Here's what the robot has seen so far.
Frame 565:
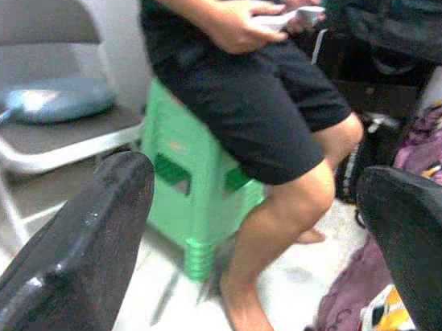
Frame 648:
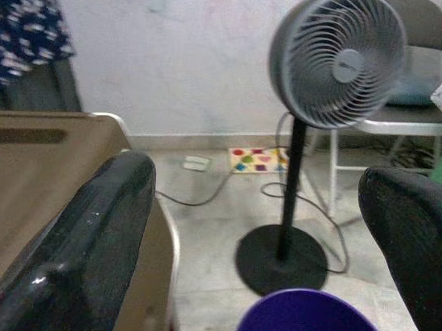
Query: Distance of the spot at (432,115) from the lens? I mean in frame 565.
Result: 119.0 cm
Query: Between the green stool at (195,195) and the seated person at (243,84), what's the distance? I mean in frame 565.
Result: 34.8 cm
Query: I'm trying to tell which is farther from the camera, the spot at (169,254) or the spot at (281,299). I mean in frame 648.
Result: the spot at (281,299)
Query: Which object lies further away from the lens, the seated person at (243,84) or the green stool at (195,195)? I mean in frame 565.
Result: the green stool
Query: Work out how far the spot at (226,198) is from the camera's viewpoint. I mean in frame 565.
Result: 90.9 cm
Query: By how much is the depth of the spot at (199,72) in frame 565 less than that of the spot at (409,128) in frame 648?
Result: 34.7 cm
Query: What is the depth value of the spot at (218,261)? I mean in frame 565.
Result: 102.6 cm
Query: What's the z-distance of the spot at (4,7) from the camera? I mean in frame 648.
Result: 83.0 cm
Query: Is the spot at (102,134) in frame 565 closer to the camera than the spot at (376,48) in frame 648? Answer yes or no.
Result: no
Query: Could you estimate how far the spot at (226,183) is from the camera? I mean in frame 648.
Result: 134.2 cm
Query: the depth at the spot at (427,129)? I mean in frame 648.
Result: 99.9 cm
